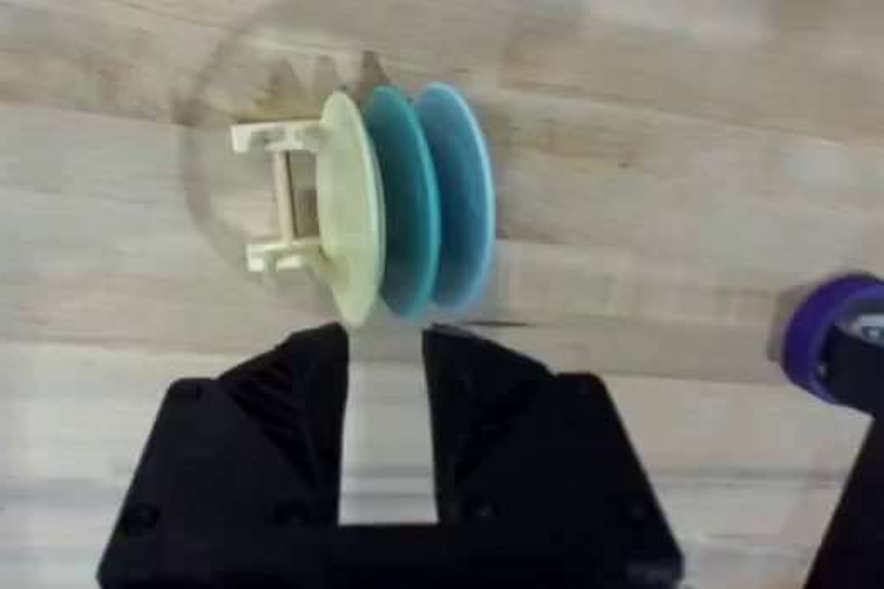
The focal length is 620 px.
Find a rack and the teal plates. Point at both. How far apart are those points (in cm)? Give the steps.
Rack: at (284, 196), depth ≈ 35.9 cm
Teal plates: at (423, 187), depth ≈ 26.3 cm
Difference in the image plane ≈ 7.5 cm
Depth difference = 35.9 − 26.3 = 9.6 cm
Total distance = √(difference in the image plane² + depth difference²) = √(7.5² + 9.6²) = 12.2 cm
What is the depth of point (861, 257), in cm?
45.4
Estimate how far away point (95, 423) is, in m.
0.391
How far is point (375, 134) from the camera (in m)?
0.301
